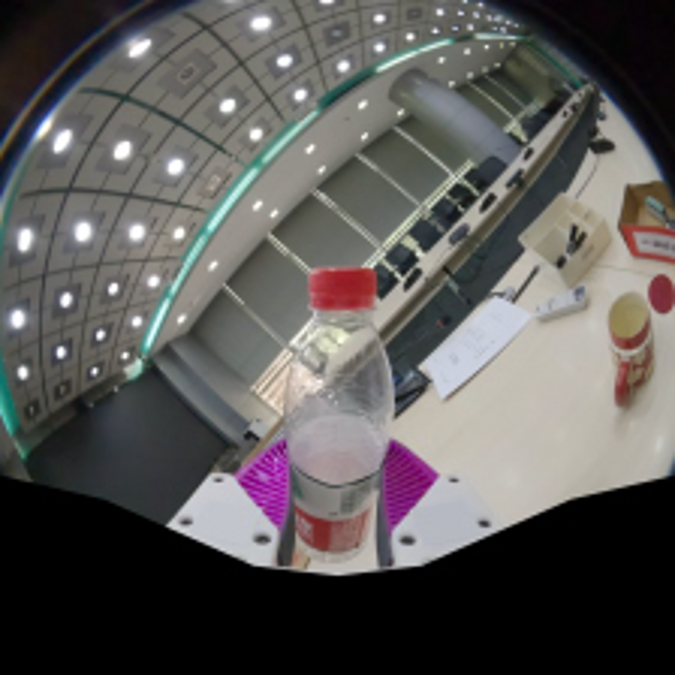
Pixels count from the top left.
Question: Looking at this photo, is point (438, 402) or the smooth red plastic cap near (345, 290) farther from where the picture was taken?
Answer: point (438, 402)

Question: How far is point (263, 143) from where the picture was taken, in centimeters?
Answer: 244.2 cm

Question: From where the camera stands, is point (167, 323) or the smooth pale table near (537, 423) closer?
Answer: the smooth pale table near (537, 423)

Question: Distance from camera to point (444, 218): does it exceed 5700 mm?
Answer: nope

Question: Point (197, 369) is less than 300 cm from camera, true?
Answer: nope

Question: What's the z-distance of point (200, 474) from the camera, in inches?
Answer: 139.1 in

